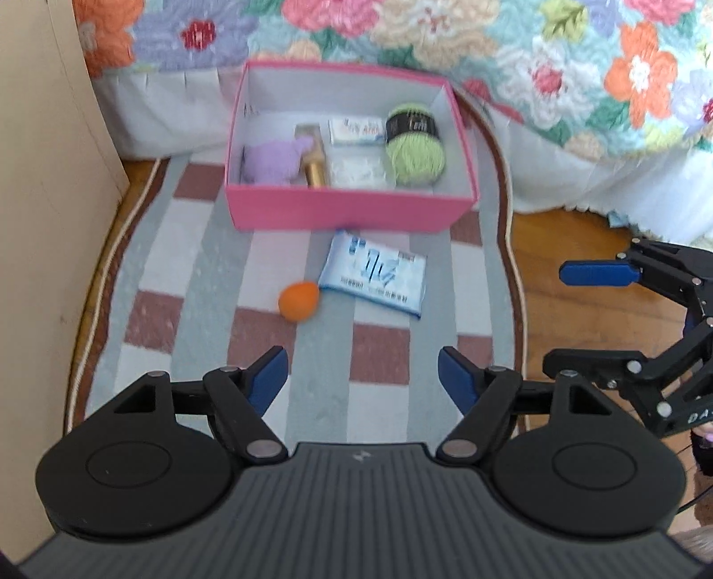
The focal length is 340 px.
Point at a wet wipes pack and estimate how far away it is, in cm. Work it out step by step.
Position in the image: (360, 268)
Endpoints: (327, 258), (424, 287)
Size in pixels = sqrt((424 - 327)**2 + (287 - 258)**2) = 101 px
Physical size ~ 12.2 cm
Depth = focal length * physical size / size in pixels = 340 * 12.2 / 101 = 41.1 cm
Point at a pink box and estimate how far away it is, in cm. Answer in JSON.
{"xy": [278, 95], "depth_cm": 41.1}
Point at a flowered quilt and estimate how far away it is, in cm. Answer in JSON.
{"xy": [605, 77], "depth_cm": 26.4}
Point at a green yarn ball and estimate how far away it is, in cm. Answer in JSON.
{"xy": [417, 155], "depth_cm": 40.3}
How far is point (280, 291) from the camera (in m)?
0.369
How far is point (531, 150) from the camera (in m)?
0.418
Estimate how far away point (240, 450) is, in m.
0.060
